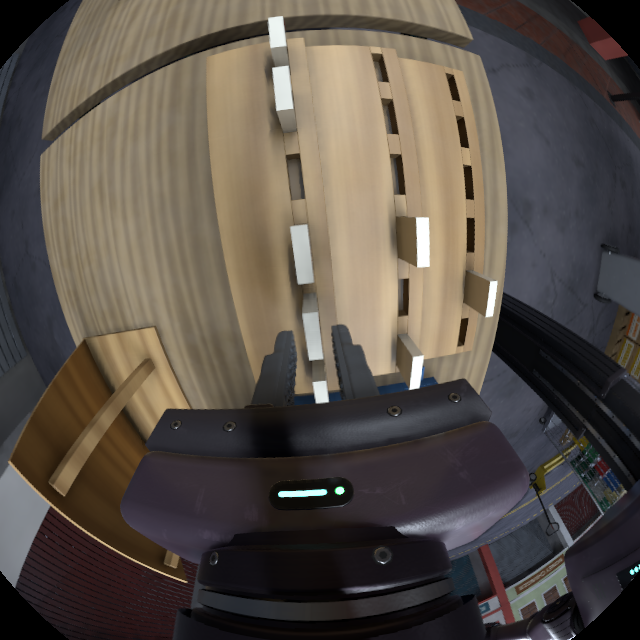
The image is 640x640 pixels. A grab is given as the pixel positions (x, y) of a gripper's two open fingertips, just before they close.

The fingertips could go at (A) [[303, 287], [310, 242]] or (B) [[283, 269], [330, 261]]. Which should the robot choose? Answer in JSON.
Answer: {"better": "B", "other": "finger_hits_object"}

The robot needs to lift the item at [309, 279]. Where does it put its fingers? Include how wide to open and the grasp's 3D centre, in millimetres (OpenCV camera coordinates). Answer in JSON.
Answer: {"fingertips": [[281, 252], [326, 246]], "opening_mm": 33, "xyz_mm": [-12, -51, 171]}

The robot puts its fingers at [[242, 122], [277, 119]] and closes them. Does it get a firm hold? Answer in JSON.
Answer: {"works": false, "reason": "finger_hits_object"}

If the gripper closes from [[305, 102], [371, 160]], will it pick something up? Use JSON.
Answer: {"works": false, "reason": "finger_hits_object"}

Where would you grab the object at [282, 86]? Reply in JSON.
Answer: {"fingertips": [[263, 110], [309, 104]]}

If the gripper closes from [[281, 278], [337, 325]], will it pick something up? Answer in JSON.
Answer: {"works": false, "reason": "slips"}

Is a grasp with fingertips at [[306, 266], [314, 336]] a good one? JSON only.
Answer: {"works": false, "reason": "finger_hits_object"}

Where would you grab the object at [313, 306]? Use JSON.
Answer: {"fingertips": [[292, 322], [333, 317]]}

